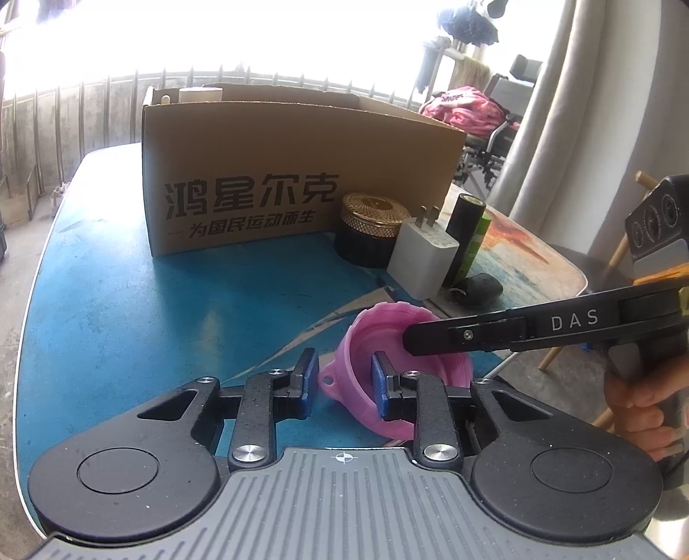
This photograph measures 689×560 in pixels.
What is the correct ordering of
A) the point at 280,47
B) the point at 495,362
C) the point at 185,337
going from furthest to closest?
the point at 280,47, the point at 495,362, the point at 185,337

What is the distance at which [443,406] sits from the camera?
3.11 inches

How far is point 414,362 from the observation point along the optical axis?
0.543 feet

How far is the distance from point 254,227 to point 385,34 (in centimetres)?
185.1

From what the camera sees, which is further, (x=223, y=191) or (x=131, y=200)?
(x=131, y=200)

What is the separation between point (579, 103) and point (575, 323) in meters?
1.257

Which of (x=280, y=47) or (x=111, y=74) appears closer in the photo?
(x=111, y=74)

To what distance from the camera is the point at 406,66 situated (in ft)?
5.310

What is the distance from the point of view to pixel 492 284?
24.8cm

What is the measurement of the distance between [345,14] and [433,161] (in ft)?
5.439

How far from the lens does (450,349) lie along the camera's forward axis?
0.151 m

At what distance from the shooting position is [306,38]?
4.293 ft

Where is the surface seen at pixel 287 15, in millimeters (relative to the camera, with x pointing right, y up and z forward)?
(-319, 1343, 1183)

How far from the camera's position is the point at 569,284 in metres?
0.323

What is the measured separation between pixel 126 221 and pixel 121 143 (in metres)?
1.504

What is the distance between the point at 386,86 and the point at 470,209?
183.6 centimetres

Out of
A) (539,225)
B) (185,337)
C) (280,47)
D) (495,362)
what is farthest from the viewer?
(280,47)

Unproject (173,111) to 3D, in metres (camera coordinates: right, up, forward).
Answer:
(-0.104, 0.100, 0.149)

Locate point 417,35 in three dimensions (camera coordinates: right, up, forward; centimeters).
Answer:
(40.2, 149.0, 149.9)

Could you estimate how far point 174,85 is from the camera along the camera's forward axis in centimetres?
117.9

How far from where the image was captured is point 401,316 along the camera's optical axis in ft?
0.539

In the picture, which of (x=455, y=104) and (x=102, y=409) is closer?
(x=102, y=409)

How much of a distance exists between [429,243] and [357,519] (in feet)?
0.616
